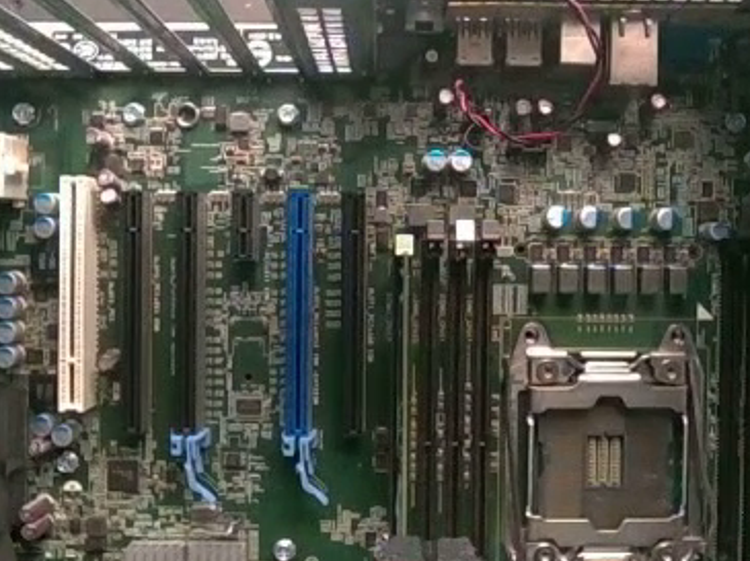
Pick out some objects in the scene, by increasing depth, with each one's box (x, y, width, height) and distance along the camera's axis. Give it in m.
1. white PCI slot: [58, 177, 41, 236], 0.294 m
2. blue PCIe slot: [282, 189, 47, 317], 0.297 m
3. black RAM slot: [119, 191, 35, 247], 0.298 m
4. black PCIe slot: [171, 191, 32, 241], 0.299 m
5. black RAM slot: [230, 189, 31, 86], 0.300 m
6. black RAM slot: [341, 191, 27, 247], 0.301 m
7. black RAM slot: [471, 242, 22, 311], 0.307 m
8. black PCIe slot: [438, 249, 30, 287], 0.307 m
9. black RAM slot: [413, 242, 29, 296], 0.308 m

